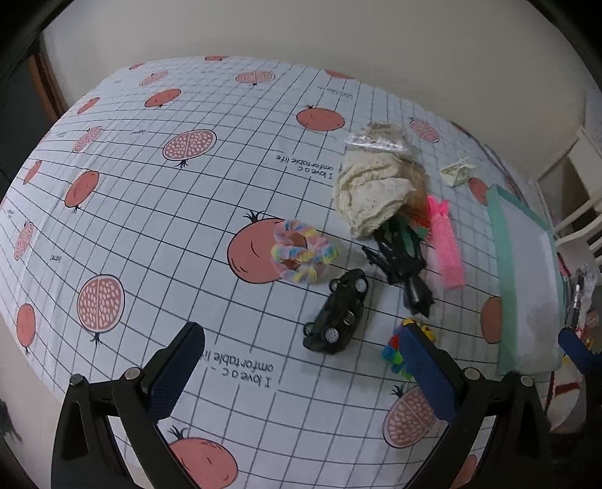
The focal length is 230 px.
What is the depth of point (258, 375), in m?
0.17
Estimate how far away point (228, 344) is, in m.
0.17
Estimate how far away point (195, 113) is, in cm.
26.8
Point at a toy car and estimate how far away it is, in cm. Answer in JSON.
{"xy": [329, 333], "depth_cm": 15.2}
